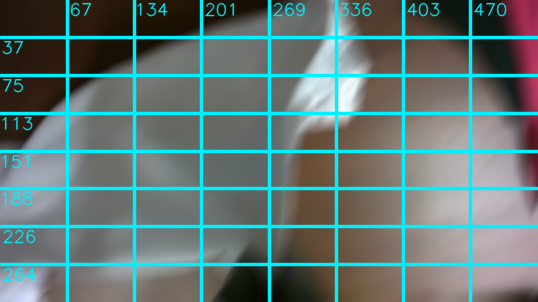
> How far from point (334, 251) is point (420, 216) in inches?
~3.9 inches
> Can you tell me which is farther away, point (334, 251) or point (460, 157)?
point (334, 251)
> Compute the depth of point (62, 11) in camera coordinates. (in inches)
~10.3 inches
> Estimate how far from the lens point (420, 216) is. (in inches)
~11.6 inches
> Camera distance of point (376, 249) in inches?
~12.4 inches
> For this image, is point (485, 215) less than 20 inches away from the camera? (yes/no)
yes
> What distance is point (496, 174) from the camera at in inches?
~10.8 inches
